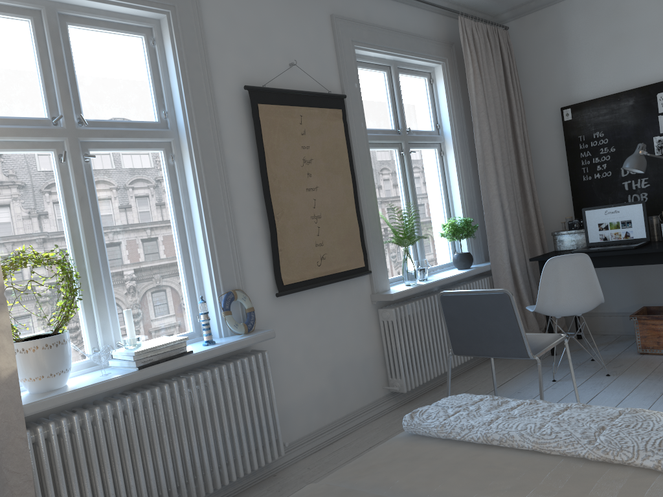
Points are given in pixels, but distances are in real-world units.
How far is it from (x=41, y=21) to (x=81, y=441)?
175 centimetres

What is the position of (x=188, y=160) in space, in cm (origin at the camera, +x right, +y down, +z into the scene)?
(-70, -48, 282)

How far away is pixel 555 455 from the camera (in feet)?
4.70

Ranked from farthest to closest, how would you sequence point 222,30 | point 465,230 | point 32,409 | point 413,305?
1. point 465,230
2. point 413,305
3. point 222,30
4. point 32,409

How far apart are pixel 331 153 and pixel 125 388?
1.78m

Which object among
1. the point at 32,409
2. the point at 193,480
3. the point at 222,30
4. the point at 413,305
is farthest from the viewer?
the point at 413,305

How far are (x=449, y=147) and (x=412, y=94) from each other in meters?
0.52

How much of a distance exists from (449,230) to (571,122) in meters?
1.43

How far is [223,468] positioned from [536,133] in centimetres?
383

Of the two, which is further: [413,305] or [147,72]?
[413,305]

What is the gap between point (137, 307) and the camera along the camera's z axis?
2.68m

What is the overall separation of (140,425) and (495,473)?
1559 mm

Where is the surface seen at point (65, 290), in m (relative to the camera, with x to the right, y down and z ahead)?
(-1.07, 0.13, 2.32)

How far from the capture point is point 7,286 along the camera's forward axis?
230cm

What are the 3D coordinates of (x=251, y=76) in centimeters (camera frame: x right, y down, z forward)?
(-43, -99, 312)

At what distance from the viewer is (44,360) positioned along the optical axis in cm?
216

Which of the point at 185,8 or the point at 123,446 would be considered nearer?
the point at 123,446

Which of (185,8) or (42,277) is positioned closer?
(42,277)

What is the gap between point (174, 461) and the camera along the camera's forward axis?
2506 millimetres

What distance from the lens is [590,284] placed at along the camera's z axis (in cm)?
367

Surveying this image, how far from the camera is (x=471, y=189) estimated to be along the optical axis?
463cm

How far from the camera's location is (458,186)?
4535mm

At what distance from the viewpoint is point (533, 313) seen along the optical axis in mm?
4653
